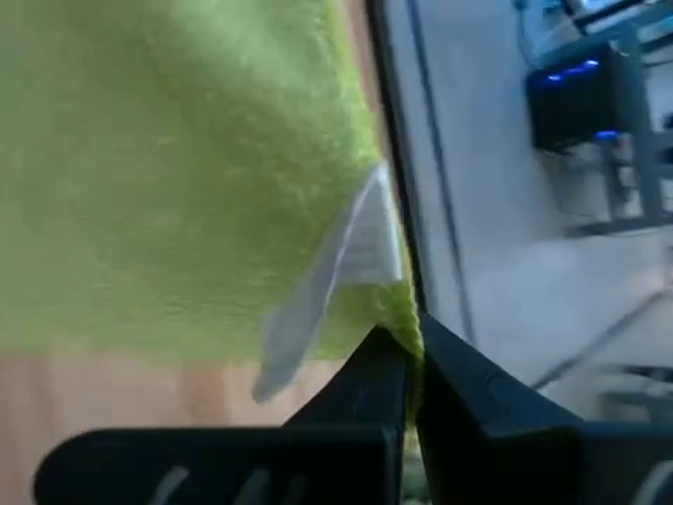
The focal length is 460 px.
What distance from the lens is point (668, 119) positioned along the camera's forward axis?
2.563m

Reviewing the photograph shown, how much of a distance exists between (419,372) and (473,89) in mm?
2735

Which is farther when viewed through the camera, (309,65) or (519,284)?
(519,284)

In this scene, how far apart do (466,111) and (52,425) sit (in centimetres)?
248.8

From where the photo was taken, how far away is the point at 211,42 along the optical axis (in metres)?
0.128

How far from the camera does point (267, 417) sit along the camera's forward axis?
412mm

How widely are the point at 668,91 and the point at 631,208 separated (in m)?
0.769

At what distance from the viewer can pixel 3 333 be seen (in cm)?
27.5

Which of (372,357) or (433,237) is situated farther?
(433,237)

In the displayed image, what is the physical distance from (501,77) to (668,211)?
1.318 metres

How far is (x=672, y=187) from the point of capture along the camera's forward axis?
263.5 cm

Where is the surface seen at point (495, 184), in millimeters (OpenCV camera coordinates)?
(914, -389, 2555)

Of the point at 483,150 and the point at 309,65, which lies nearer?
the point at 309,65

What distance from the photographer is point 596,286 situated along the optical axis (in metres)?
3.196

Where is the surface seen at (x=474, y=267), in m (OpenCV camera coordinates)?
(0.711, 0.076, 2.293)

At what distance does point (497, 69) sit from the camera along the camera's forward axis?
2683mm

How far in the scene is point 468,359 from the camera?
0.250ft
